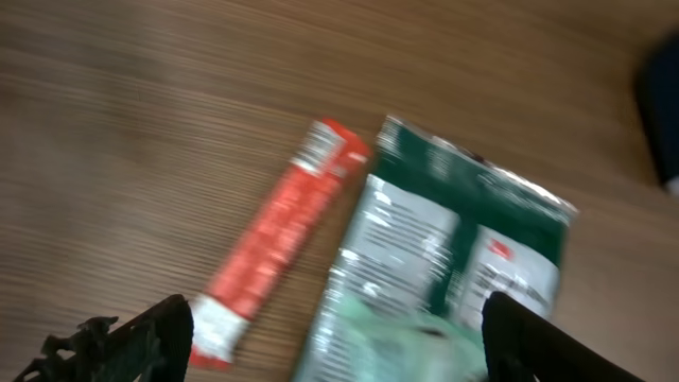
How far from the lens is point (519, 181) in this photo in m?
0.238

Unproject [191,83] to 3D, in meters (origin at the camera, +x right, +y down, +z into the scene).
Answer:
(-0.092, -0.067, 0.211)

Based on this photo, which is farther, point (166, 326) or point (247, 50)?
point (247, 50)

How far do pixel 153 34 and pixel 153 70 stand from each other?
0.025 m

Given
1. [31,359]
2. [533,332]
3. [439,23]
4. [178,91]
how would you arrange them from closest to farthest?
[533,332], [31,359], [178,91], [439,23]

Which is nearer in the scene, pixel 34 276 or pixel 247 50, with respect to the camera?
pixel 34 276

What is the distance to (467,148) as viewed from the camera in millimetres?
236

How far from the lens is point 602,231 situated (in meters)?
0.242

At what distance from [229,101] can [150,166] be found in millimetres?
60

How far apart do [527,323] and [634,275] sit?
231 millimetres

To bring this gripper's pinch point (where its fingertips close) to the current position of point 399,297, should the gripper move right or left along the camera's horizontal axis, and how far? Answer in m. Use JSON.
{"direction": "right", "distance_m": 0.035}

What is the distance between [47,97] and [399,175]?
210 millimetres

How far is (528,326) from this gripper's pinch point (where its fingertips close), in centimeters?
4.7

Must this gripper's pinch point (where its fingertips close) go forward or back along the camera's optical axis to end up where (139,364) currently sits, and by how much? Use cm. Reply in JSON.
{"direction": "back", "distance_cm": 2.7}

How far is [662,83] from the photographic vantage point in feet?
0.864

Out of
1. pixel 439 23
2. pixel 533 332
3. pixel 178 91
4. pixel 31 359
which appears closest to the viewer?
pixel 533 332

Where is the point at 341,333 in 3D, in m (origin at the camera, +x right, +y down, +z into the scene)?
(0.000, 0.078, 0.189)

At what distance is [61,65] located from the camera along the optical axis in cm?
19.8

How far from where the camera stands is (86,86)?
7.81 inches

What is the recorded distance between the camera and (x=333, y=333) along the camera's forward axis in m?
0.188

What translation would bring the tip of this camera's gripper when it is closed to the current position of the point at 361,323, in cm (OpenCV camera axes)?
(1.2, 4.0, 9.7)

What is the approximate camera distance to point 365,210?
0.209m

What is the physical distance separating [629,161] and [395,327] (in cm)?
22.6

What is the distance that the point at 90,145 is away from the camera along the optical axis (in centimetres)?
19.1

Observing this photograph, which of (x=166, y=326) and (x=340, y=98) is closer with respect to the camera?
(x=166, y=326)

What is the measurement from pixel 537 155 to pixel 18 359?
0.324m

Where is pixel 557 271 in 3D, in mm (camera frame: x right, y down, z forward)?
(143, 52, 226)
